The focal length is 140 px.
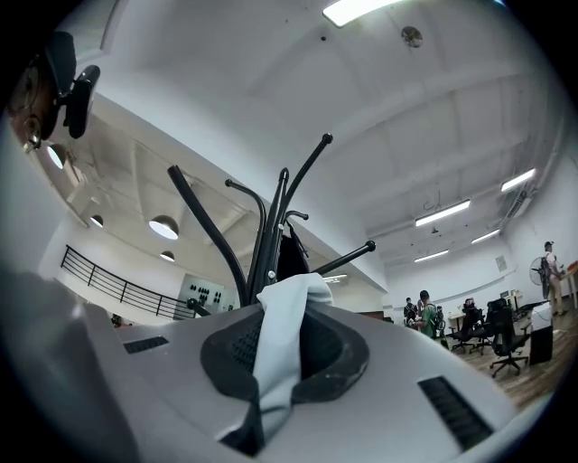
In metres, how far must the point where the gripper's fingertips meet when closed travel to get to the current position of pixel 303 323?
0.03

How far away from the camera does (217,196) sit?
320.5cm

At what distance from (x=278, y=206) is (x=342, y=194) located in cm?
291.8

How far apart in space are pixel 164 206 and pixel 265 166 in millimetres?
4227

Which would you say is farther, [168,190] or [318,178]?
[168,190]

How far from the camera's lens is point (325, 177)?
2434 mm

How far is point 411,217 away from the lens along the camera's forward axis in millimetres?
2965

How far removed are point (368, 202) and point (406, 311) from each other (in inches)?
164.08

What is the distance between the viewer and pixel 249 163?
42.03 inches

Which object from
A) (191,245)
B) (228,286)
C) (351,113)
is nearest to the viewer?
(351,113)

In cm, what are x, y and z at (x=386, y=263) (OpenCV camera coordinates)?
(379.3, 124.8, 470.6)

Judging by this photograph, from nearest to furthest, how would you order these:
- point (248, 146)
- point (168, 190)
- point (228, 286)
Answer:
point (248, 146)
point (168, 190)
point (228, 286)

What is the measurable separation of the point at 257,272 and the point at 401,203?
12.262ft

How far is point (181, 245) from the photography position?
4602mm

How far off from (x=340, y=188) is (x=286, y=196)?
284.7 centimetres

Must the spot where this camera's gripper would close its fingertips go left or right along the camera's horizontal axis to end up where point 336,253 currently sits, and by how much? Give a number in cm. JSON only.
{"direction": "right", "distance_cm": 62.2}

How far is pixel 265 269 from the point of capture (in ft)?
0.69

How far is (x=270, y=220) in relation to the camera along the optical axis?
10.23 inches

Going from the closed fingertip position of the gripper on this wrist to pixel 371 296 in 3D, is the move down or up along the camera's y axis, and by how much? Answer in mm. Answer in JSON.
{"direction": "down", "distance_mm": 2499}

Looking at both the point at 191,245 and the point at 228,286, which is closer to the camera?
the point at 191,245

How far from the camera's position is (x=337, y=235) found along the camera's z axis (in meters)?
1.92

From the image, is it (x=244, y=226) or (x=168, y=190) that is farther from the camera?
(x=244, y=226)

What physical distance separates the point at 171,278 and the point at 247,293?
20.529 ft

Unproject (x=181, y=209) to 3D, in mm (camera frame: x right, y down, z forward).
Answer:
(-3290, -686, 3443)

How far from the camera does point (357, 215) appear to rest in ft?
10.64

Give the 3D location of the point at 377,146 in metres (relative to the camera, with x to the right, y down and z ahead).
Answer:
(1.501, -1.478, 1.880)

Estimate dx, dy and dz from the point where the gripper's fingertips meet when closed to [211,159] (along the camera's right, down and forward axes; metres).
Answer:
(-0.524, -0.543, 0.679)
